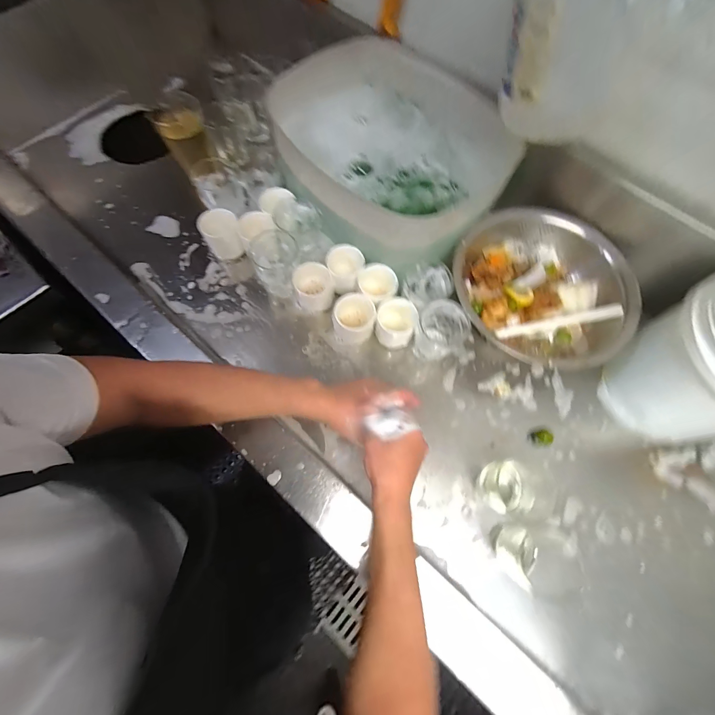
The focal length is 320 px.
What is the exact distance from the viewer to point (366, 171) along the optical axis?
1.820ft

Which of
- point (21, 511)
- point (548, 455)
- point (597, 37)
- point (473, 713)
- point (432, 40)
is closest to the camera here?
point (21, 511)

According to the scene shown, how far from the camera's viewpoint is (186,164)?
23.68 inches

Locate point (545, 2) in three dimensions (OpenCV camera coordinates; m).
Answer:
(0.201, -0.380, 0.347)

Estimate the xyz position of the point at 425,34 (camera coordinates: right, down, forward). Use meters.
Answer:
(0.162, -0.767, 0.769)

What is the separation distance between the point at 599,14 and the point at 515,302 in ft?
1.087

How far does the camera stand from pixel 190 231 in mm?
652

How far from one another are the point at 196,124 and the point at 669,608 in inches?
42.59

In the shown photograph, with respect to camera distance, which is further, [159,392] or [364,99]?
[364,99]

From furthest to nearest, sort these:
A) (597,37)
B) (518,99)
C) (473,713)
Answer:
(473,713)
(518,99)
(597,37)

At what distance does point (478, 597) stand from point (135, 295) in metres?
0.717

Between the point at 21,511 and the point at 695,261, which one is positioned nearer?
the point at 21,511

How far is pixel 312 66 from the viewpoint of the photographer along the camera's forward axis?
55.4 centimetres

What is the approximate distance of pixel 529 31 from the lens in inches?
14.94

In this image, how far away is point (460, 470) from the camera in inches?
20.42

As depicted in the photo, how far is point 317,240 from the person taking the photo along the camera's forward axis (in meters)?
0.622

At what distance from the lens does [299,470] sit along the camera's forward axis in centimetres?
47.6

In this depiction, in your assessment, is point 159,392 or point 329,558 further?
point 329,558

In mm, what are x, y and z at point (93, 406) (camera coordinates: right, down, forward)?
(-248, 46, 305)

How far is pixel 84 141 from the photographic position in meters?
0.718

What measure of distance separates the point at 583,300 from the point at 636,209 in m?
0.183

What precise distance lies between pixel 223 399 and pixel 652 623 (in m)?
0.654

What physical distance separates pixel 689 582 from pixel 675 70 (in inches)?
27.13
